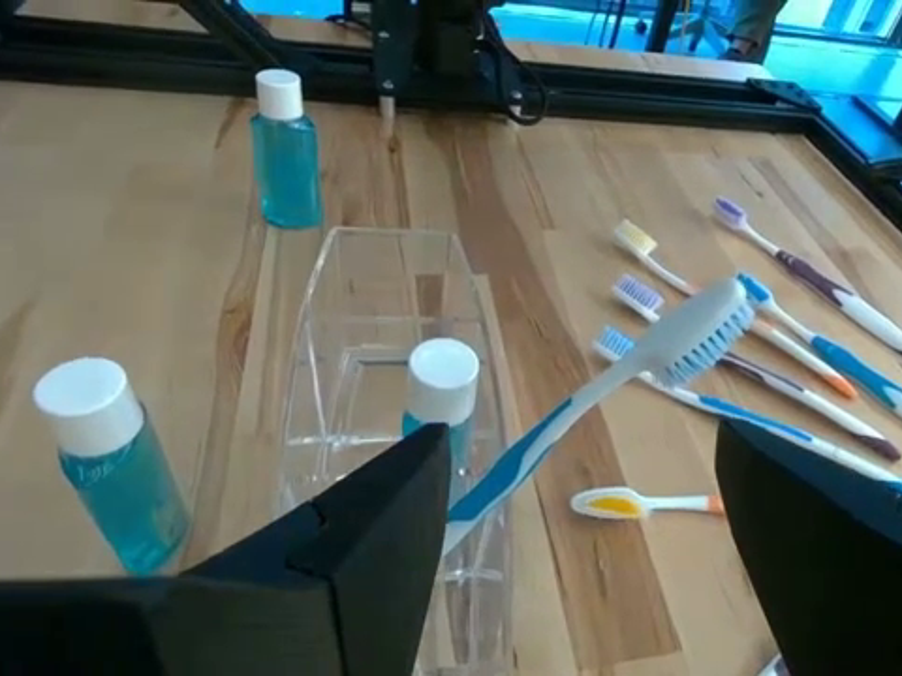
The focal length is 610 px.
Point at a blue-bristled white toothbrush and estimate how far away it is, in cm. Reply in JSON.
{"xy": [886, 391], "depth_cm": 35.2}
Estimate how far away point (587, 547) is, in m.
0.261
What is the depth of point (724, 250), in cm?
44.1
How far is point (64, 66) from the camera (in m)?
0.443
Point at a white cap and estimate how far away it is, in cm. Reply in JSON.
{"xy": [83, 395], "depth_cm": 17.0}
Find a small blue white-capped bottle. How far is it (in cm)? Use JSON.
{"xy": [108, 447], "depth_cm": 17.8}
